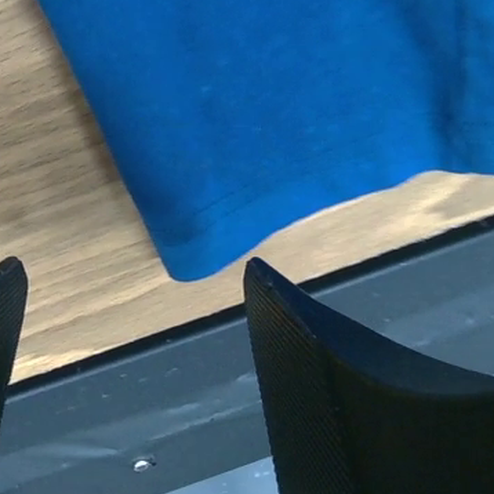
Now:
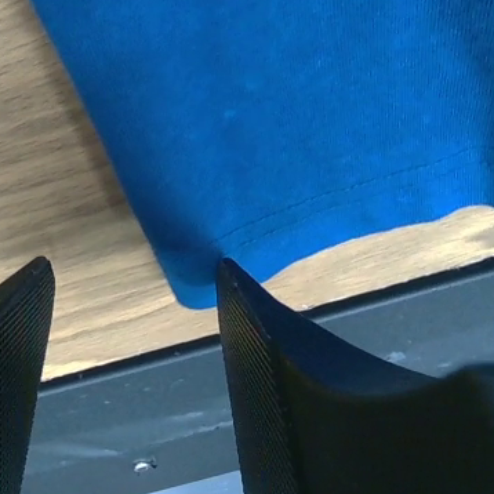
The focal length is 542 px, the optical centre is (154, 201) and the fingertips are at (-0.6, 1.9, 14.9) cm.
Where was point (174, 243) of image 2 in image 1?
[163, 217]
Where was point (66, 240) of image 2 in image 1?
[62, 221]
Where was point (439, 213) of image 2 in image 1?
[398, 179]
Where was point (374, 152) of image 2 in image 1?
[335, 121]
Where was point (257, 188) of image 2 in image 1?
[234, 159]
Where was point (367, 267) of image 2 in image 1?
[340, 241]
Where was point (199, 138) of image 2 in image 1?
[181, 113]
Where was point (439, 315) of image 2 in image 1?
[411, 291]
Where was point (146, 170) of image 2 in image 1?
[133, 146]
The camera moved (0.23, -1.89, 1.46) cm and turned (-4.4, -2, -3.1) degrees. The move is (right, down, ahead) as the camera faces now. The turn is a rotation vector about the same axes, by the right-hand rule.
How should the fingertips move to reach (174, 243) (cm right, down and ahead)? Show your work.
In image 1: (163, 217)
Lens distortion: small
With the camera's turn undone = (163, 217) rotated by (4.4, 2, 3.1) degrees = (182, 176)
Parallax in y = 176 - 243 = -67 px
Pixels from centre = 176 - 201 = -25 px
Depth = (focal length · move down - pixels from centre · move ahead) / parallax = (542 · (-1.89) - (-25) · 1.46) / (-67) = (-1024.38 - (-36.5)) / (-67) = -987.88 / (-67) = 14.7 cm
Right of the camera = (x - centre x) · depth / focal length = (174 - 154) · 14.7 / 542 = 0.5 cm
Down from the camera = (y - centre y) · depth / focal length = (243 - 201) · 14.7 / 542 = 1.1 cm
Offset = (right, down, depth) - fingertips = (0.5, 1.1, 14.7) - (-0.6, 1.9, 14.9) = (1.1, -0.8, -0.2) cm
Between the fingers? yes
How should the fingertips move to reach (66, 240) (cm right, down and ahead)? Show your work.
In image 1: (62, 221)
Lens distortion: small
With the camera's turn undone = (62, 221) rotated by (4.4, 2, 3.1) degrees = (82, 175)
Parallax in y = 175 - 240 = -65 px
Pixels from centre = 175 - 201 = -26 px
Depth = (focal length · move down - pixels from centre · move ahead) / parallax = (542 · (-1.89) - (-26) · 1.46) / (-65) = (-1024.38 - (-37.96)) / (-65) = -986.42 / (-65) = 15.2 cm
Right of the camera = (x - centre x) · depth / focal length = (66 - 154) · 15.2 / 542 = -2.5 cm
Down from the camera = (y - centre y) · depth / focal length = (240 - 201) · 15.2 / 542 = 1.1 cm
Offset = (right, down, depth) - fingertips = (-2.5, 1.1, 15.2) - (-0.6, 1.9, 14.9) = (-1.9, -0.8, 0.3) cm
Between the fingers? maybe
